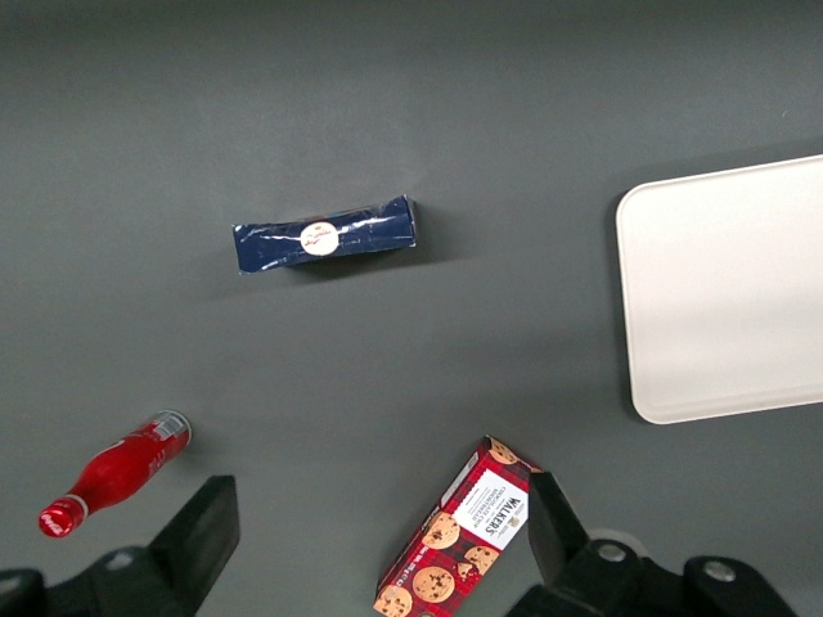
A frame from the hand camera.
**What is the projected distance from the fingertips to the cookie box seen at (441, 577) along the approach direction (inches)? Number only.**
11.7

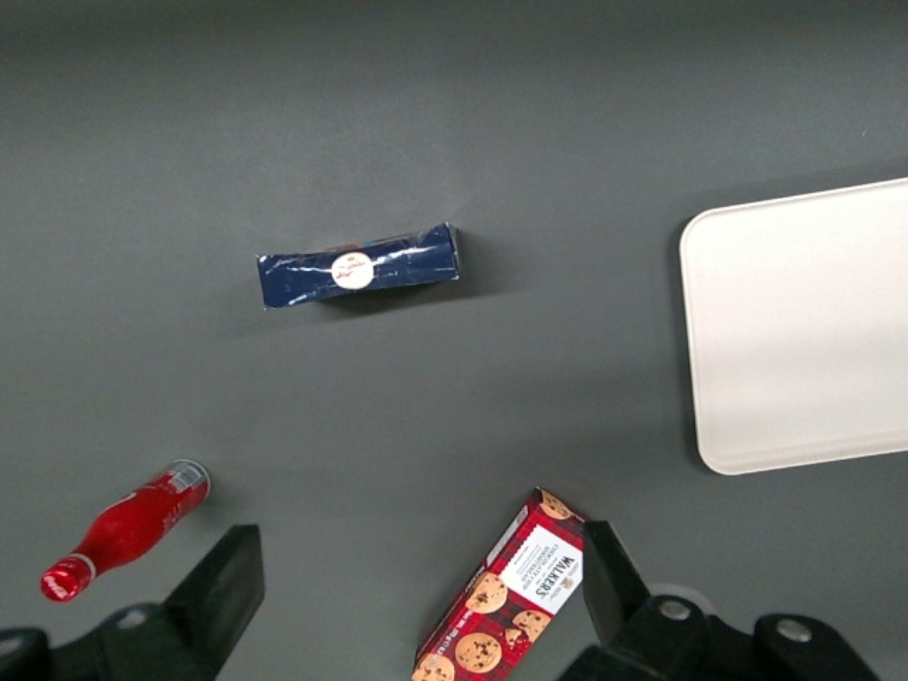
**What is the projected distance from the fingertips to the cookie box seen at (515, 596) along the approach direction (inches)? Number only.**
11.1

